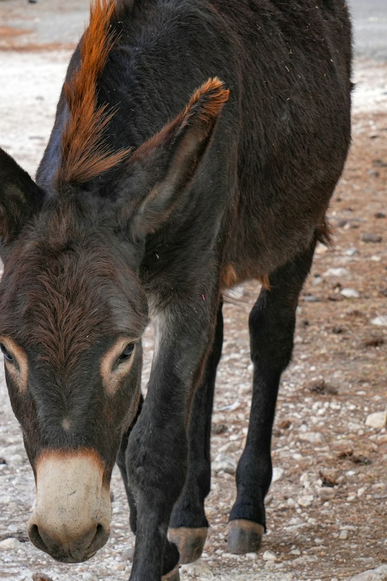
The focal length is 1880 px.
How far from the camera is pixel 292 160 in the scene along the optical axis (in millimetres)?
8161

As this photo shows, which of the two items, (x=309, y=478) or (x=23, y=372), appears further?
(x=309, y=478)

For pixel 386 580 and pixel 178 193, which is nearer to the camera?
pixel 178 193

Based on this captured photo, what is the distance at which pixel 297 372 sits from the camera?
11.4 metres

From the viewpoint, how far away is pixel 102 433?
5349 mm

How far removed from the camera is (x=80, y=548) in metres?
5.19

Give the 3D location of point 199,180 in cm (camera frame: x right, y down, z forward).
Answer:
(2, -38, 647)

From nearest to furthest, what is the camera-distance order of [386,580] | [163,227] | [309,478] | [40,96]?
[163,227] → [386,580] → [309,478] → [40,96]

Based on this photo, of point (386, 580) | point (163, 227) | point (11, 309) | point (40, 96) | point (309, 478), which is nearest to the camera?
point (11, 309)

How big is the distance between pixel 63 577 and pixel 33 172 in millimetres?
10995

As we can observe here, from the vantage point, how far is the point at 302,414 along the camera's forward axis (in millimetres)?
10422

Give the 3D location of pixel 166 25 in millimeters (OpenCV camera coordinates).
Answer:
(-98, -956, 6808)

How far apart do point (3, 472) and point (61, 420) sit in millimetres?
4049

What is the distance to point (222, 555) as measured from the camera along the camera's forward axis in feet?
27.0

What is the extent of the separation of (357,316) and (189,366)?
6.23 meters

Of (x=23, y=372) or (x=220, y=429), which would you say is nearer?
(x=23, y=372)

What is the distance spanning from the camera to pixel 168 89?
21.6 feet

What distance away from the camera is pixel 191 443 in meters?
8.52

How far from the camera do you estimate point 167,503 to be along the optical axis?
6.52 metres

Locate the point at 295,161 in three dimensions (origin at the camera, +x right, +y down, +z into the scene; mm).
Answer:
(442, -559, 8200)

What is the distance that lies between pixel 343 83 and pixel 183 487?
10.2ft

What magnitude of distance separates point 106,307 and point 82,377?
22 cm

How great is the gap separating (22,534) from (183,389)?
1.81 m
